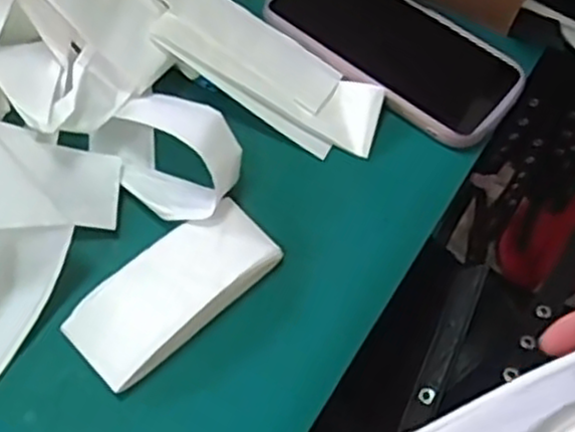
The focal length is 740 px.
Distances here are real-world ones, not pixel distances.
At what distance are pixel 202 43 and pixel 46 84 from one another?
98 millimetres

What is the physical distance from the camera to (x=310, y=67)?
48.1 centimetres

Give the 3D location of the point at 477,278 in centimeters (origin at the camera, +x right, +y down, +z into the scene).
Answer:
(13.1, 4.3, 52.1)

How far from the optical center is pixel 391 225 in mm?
437

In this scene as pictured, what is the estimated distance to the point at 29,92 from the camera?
1.327 ft

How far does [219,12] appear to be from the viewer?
47.7 centimetres

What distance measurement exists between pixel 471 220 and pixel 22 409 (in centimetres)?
104.0

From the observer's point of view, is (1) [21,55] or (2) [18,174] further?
(1) [21,55]

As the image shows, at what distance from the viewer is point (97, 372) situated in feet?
1.208

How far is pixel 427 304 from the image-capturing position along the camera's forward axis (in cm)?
76.1

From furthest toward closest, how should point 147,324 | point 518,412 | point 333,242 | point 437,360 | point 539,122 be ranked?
1. point 539,122
2. point 437,360
3. point 333,242
4. point 147,324
5. point 518,412

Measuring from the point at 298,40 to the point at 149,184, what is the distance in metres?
0.145

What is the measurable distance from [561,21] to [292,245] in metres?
0.258

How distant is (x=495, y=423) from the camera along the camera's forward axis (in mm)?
336

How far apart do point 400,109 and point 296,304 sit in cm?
15.1

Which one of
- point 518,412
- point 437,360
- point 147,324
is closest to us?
point 518,412

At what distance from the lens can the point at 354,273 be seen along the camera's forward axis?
41.8cm

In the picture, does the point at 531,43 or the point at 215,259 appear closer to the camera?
the point at 215,259

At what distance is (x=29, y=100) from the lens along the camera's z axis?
0.400m

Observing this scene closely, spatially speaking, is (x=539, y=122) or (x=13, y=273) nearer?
(x=13, y=273)

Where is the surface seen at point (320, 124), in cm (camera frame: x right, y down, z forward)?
(2.0, -5.6, 45.9)

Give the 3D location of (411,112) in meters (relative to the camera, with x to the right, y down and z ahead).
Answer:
(0.078, -0.065, 0.471)

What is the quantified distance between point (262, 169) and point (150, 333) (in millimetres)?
121
